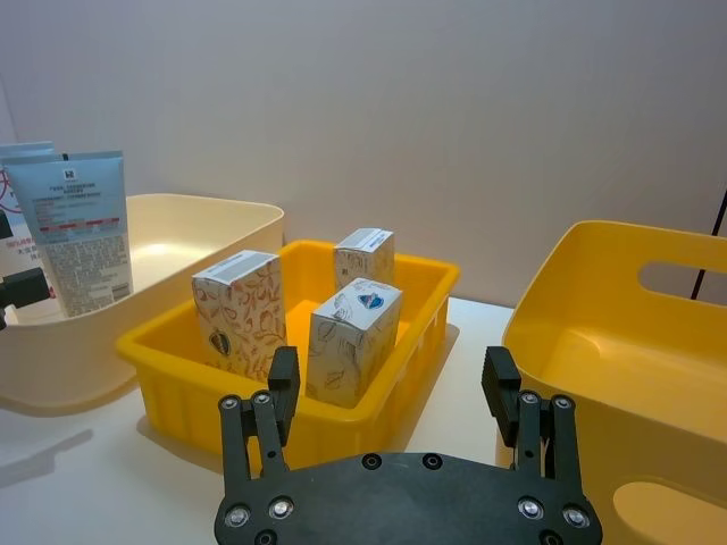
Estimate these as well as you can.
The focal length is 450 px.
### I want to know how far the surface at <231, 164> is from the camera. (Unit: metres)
0.587 metres.

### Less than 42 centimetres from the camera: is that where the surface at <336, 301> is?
Yes.

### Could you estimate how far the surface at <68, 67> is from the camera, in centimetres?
63.9 centimetres.

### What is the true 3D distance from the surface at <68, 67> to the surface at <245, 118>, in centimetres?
31.2 centimetres.

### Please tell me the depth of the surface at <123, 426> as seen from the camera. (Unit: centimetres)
31.5 centimetres.

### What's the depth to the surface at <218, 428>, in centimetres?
27.5 centimetres.

